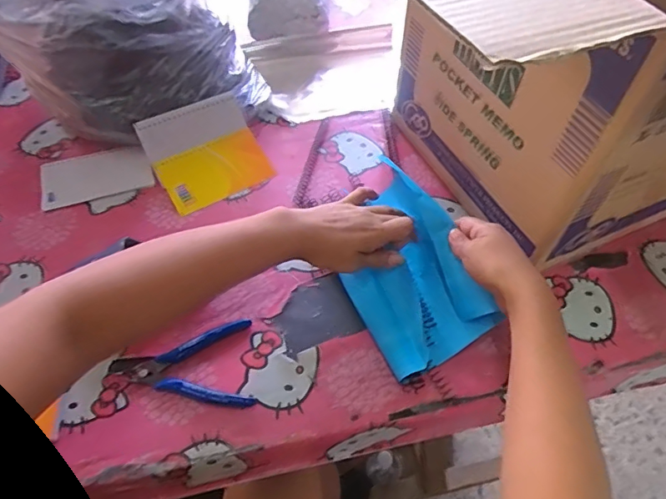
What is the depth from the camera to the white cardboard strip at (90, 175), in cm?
61.2
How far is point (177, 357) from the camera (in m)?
0.461
